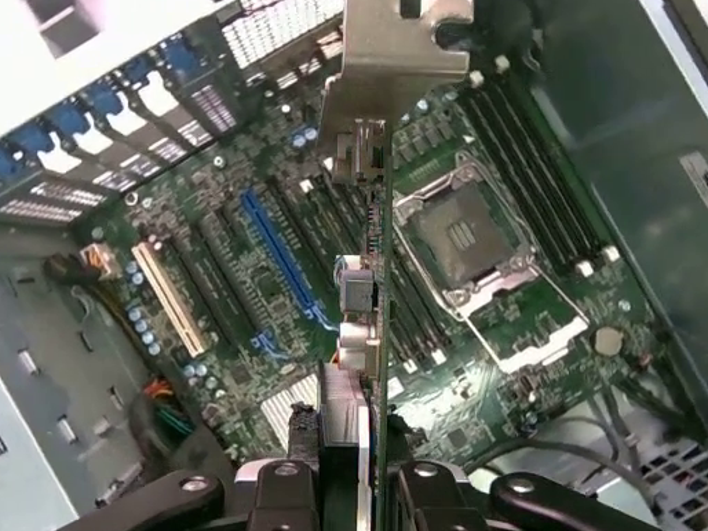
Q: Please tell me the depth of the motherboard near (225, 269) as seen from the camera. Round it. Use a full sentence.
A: The motherboard near (225, 269) has a depth from the camera of 0.38 m.
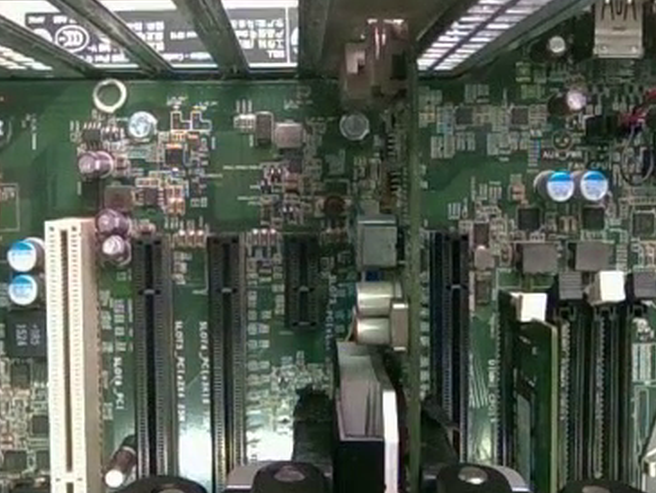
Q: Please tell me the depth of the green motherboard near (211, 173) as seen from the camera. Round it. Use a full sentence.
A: The green motherboard near (211, 173) has a depth from the camera of 0.20 m.
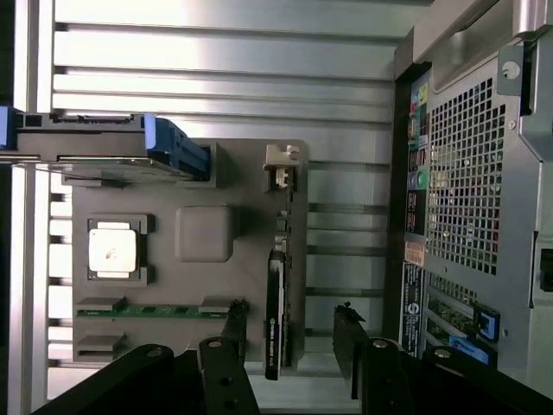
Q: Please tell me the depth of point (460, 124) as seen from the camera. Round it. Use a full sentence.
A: Point (460, 124) has a depth from the camera of 0.22 m.
